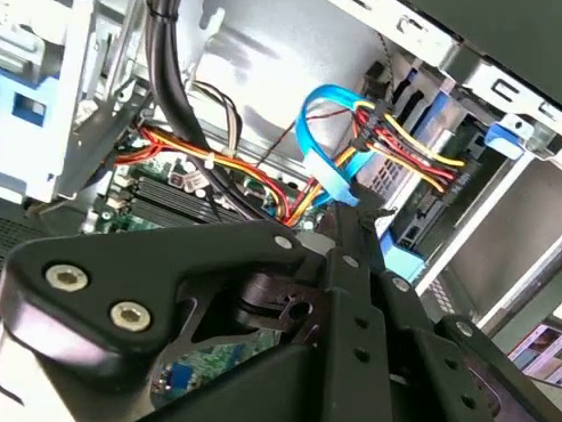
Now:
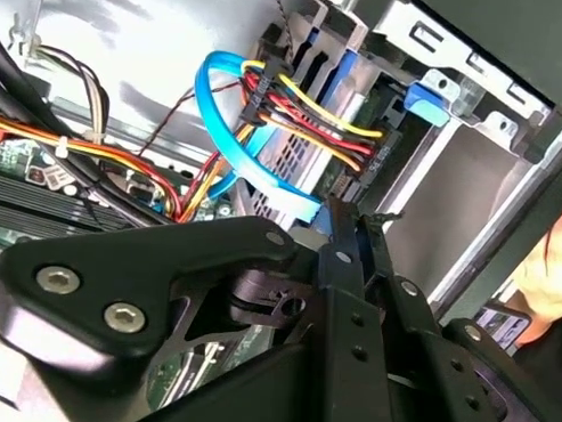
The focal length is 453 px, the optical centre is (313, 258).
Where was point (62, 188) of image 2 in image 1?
[194, 191]
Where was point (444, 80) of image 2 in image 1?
[519, 122]
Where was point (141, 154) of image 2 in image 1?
[258, 167]
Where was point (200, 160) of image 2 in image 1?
[306, 175]
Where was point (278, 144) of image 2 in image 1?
[375, 165]
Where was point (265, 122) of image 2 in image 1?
[368, 149]
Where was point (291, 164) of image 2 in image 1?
[386, 183]
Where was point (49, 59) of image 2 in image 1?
[200, 91]
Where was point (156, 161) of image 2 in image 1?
[269, 173]
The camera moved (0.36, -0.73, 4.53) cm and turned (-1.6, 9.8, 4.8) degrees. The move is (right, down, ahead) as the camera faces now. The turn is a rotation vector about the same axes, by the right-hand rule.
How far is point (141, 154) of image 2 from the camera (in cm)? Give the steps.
In image 1: (258, 167)
Lens distortion: small
With the camera's turn undone = (258, 167) rotated by (1.6, -9.8, -4.8) degrees = (168, 159)
Shift in x = 168 - 141 = 27 px
Pixels from centre = 168 - 313 = -145 px
Depth = (focal length * move right - pixels from centre * move ahead) / shift = (453 * 0.36 - (-145) * 4.53) / 27 = (163.08 - (-656.85)) / 27 = 819.93 / 27 = 30.4 cm
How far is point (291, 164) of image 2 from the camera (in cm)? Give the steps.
In image 1: (386, 183)
Lens distortion: small
With the camera's turn undone = (386, 183) rotated by (1.6, -9.8, -4.8) degrees = (301, 168)
Shift in x = 301 - 291 = 10 px
Pixels from centre = 301 - 313 = -12 px
Depth = (focal length * move right - pixels from centre * move ahead) / shift = (453 * 0.36 - (-12) * 4.53) / 10 = (163.08 - (-54.36)) / 10 = 217.44 / 10 = 21.7 cm
